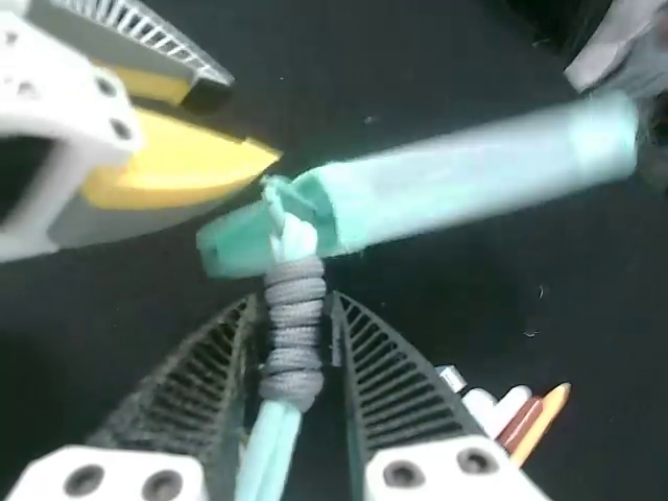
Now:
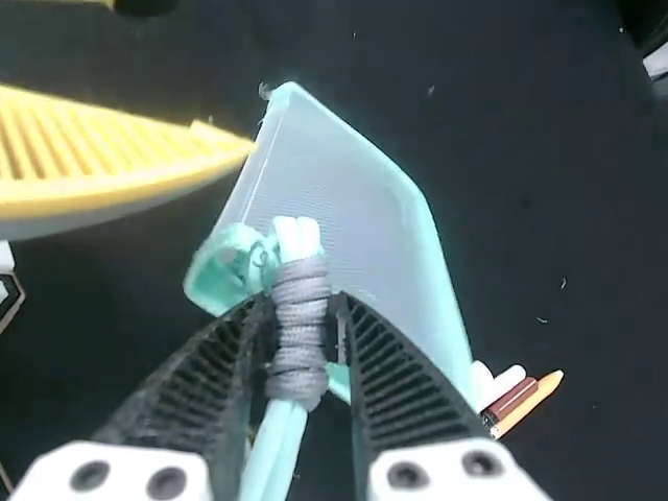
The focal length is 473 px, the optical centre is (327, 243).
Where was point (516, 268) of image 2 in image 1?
[495, 284]
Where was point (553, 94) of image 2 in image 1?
[496, 110]
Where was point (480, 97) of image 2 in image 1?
[427, 120]
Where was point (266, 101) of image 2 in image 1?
hidden
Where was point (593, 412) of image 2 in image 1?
[607, 427]
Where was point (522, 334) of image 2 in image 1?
[516, 352]
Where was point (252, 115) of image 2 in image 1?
hidden
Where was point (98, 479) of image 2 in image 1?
on the gripper
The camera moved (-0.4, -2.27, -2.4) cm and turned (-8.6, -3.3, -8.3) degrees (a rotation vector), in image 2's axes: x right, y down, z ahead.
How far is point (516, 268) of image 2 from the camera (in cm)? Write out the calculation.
In image 1: (495, 284)
Lens distortion: small
With the camera's turn undone = (495, 284) rotated by (8.6, 3.3, 8.3) degrees = (523, 239)
Parallax in y = 239 - 268 = -29 px
Pixels from centre = 239 - 243 = -4 px
Depth = (focal length * move down - pixels from centre * move ahead) / parallax = (473 * (-2.27) - (-4) * (-2.4)) / (-29) = (-1073.71 - 9.6) / (-29) = -1083.31 / (-29) = 37.4 cm
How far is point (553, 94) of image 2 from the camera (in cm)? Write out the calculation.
In image 1: (496, 110)
Lens distortion: small
With the camera's turn undone = (496, 110) rotated by (8.6, 3.3, 8.3) degrees = (562, 56)
Parallax in y = 56 - 94 = -38 px
Pixels from centre = 56 - 243 = -187 px
Depth = (focal length * move down - pixels from centre * move ahead) / parallax = (473 * (-2.27) - (-187) * (-2.4)) / (-38) = (-1073.71 - 448.8) / (-38) = -1522.51 / (-38) = 40.1 cm
